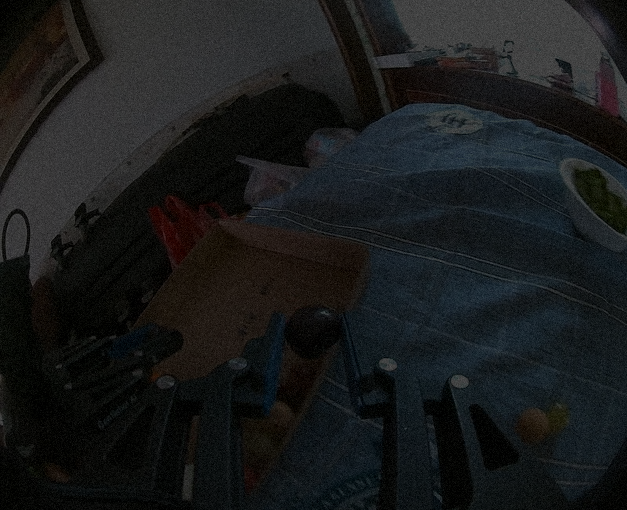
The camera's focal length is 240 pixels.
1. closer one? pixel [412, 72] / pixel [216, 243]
Looks like pixel [216, 243].
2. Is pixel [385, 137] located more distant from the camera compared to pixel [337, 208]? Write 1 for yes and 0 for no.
1
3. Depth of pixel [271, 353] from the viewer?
It's about 8.8 centimeters away.
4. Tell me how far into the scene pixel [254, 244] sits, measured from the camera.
Approximately 29.1 centimeters.
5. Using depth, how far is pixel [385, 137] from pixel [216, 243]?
Somewhere around 34.7 centimeters.
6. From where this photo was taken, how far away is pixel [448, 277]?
Roughly 19.2 centimeters.
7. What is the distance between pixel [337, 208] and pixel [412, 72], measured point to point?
It comes to 85.0 centimeters.
